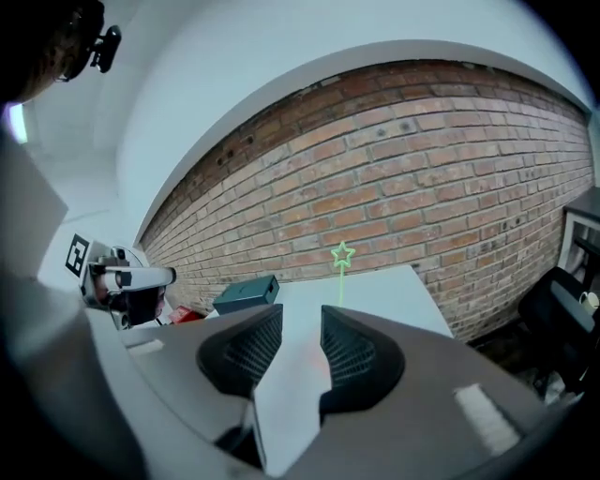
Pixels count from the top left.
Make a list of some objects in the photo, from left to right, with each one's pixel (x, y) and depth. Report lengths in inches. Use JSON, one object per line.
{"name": "red box", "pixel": [182, 314], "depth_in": 38.3}
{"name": "dark teal box", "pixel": [237, 296], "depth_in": 19.3}

